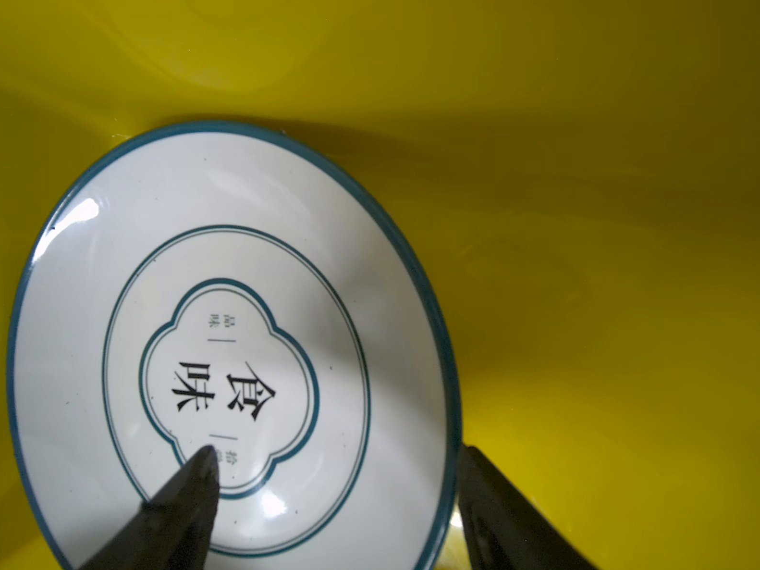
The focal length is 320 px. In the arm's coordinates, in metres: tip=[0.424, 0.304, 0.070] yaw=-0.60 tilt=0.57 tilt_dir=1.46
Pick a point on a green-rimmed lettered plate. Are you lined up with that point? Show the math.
Green-rimmed lettered plate: at (225, 248)
Spot straight below the gripper: (359, 423)
Error right in the image ≈ -0.055 m
Error up in the image ≈ 0.065 m
Image right, in the arm's axes = (cos(yaw), sin(yaw)) = (cos(-0.60), sin(-0.60)) = (0.825, -0.565)
Image up, in the arm's axes = (-sin(yaw), cos(yaw)) = (0.565, 0.825)
Move = error right · image right + error up · image up = -0.055 · (0.825, -0.565) + 0.065 · (0.565, 0.825) = (-0.009, 0.085) m
Goal = tip + move = (0.424, 0.304) + (-0.009, 0.085) = (0.415, 0.389) m
Distance to move = √((-0.009)² + 0.085²) = 0.085 m
Lined up (within 0.02 m)? 0.085 ≥ 0.02, so no
